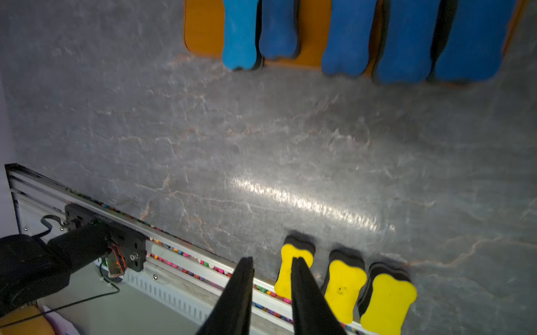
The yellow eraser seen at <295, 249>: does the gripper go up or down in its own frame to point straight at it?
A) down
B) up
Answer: A
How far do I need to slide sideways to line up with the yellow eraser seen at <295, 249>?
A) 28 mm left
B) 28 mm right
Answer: B
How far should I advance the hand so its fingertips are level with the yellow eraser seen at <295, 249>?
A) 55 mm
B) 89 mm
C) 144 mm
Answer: B
